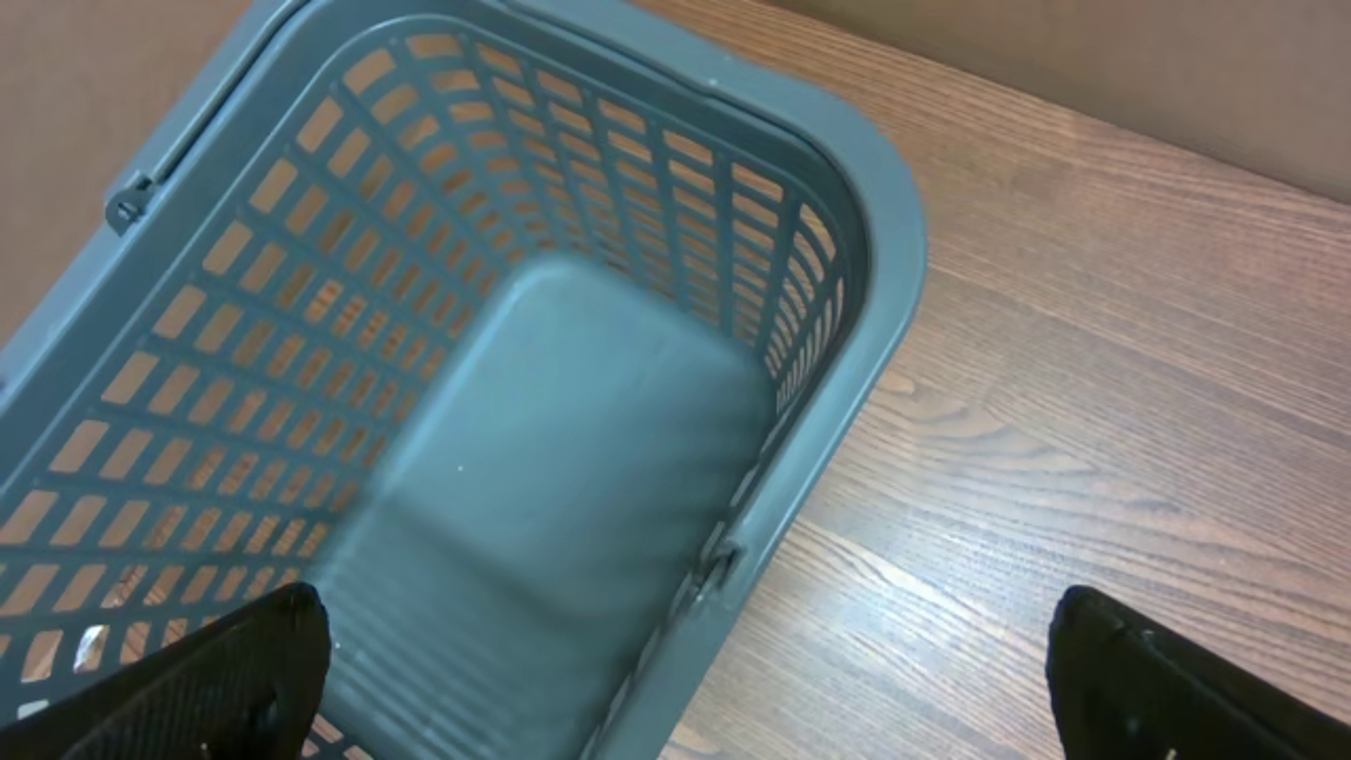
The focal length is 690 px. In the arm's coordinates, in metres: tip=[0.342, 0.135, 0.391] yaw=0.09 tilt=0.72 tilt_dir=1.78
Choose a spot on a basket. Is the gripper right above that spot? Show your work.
Basket: at (406, 146)
Spot straight below the gripper: (712, 590)
Gap right in the image ≈ -0.170 m
Gap up in the image ≈ 0.223 m
Image right, in the arm's axes = (cos(yaw), sin(yaw)) = (cos(0.09), sin(0.09)) = (0.996, 0.090)
Image up, in the arm's axes = (-sin(yaw), cos(yaw)) = (-0.090, 0.996)
Move = gap right * image right + gap up * image up = -0.170 * (0.996, 0.090) + 0.223 * (-0.090, 0.996) = (-0.189, 0.207) m
New position = tip + move = (0.342, 0.135) + (-0.189, 0.207) = (0.153, 0.342) m
Length of the move = sqrt((-0.189)^2 + 0.207^2) = 0.280 m
Lined up (within 0.02 m)? 0.280 >= 0.02, so no
